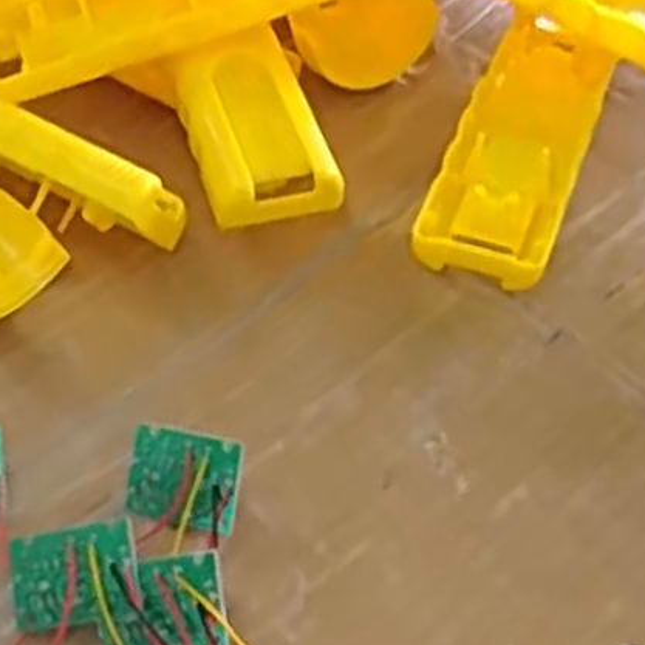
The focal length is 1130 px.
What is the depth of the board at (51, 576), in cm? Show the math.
Endpoints: (10, 579), (135, 556)
Physical span ≈ 3.4 cm
Span in pixels = √((135 − 10)² + (579 − 556)²) = 127 px
Depth = focal length × physical span / span in pixels = 1130 × 3.4 / 127 = 30.3 cm
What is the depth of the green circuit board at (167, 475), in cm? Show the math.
Endpoints: (128, 468), (239, 489)
Physical span ≈ 3.1 cm
Span in pixels = √((239 − 128)² + (489 − 468)²) = 113 px
Depth = focal length × physical span / span in pixels = 1130 × 3.1 / 113 = 31.0 cm
